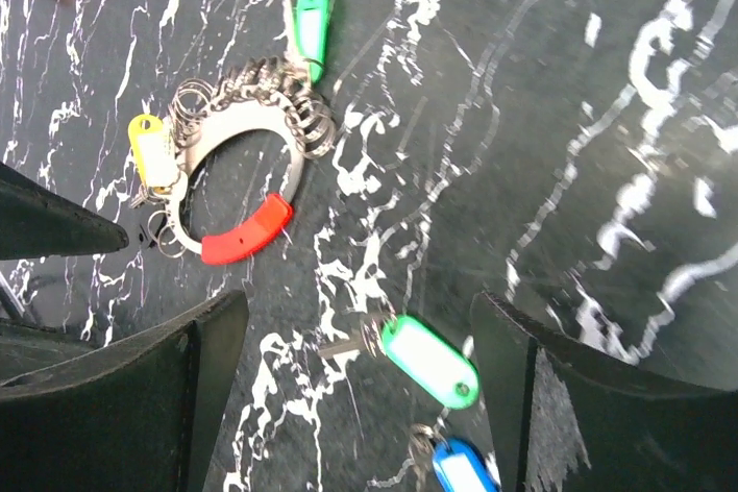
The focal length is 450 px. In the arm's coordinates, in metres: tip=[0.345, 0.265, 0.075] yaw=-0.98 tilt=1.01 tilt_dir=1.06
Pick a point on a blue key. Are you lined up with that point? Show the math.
Blue key: at (461, 470)
Where the gripper would land if it went straight down: (438, 284)
Gap right in the image: about 0.011 m
Gap up in the image: about -0.079 m
Image right, in the arm's axes = (cos(yaw), sin(yaw)) = (cos(-0.98), sin(-0.98)) = (0.557, -0.830)
Image up, in the arm's axes = (-sin(yaw), cos(yaw)) = (0.830, 0.557)
Move = gap right * image right + gap up * image up = 0.011 * (0.557, -0.830) + (-0.079) * (0.830, 0.557) = (-0.059, -0.053) m
Goal = tip + move = (0.345, 0.265) + (-0.059, -0.053) = (0.286, 0.212) m
Length of the move = sqrt((-0.059)^2 + (-0.053)^2) = 0.079 m
Lined up (within 0.02 m)? 0.079 >= 0.02, so no
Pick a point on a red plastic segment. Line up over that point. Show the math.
Red plastic segment: at (227, 247)
Where the gripper would land if it went straight down: (438, 284)
Gap right in the image: about -0.135 m
Gap up in the image: about 0.016 m
Image right, in the arm's axes = (cos(yaw), sin(yaw)) = (cos(-0.98), sin(-0.98)) = (0.557, -0.830)
Image up, in the arm's axes = (-sin(yaw), cos(yaw)) = (0.830, 0.557)
Move = gap right * image right + gap up * image up = -0.135 * (0.557, -0.830) + 0.016 * (0.830, 0.557) = (-0.062, 0.121) m
Goal = tip + move = (0.345, 0.265) + (-0.062, 0.121) = (0.283, 0.386) m
Length of the move = sqrt((-0.062)^2 + 0.121^2) = 0.136 m
Lined up to begin with (within 0.02 m)? 0.136 >= 0.02, so no
